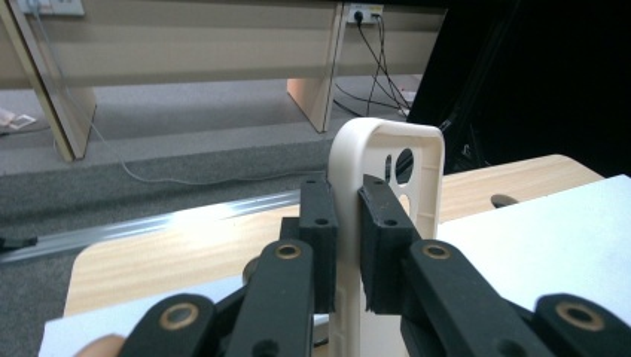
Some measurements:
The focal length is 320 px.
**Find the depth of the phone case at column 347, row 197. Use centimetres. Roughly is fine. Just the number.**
10

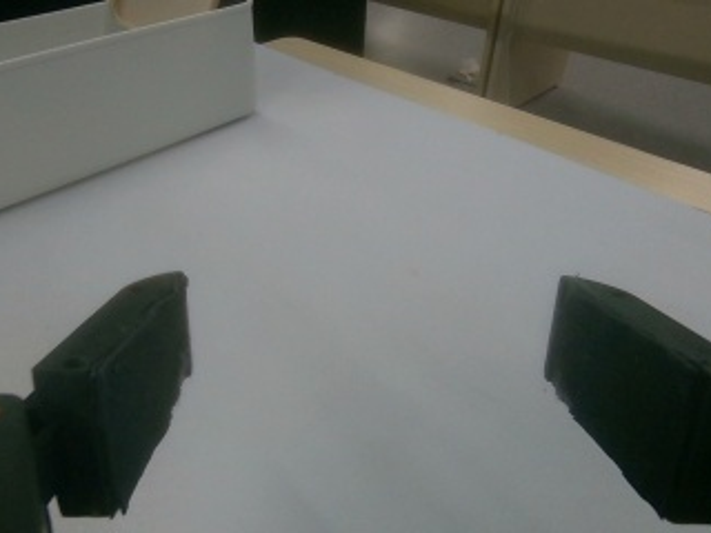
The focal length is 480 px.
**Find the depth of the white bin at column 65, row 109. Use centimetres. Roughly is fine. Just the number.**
31

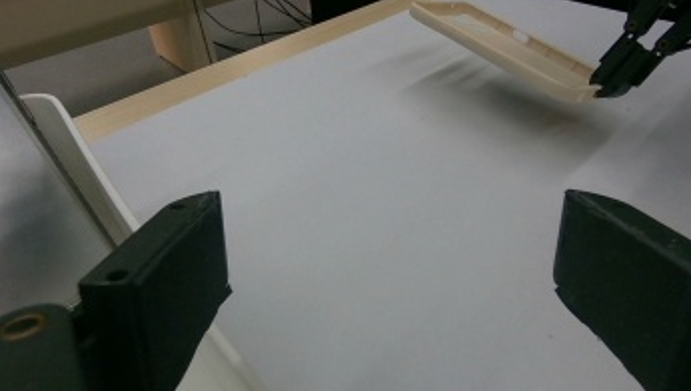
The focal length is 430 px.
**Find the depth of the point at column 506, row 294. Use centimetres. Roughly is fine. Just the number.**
22

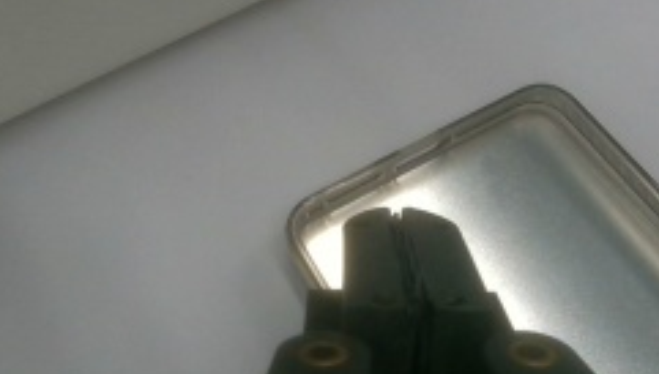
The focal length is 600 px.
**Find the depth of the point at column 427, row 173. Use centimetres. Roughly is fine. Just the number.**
14

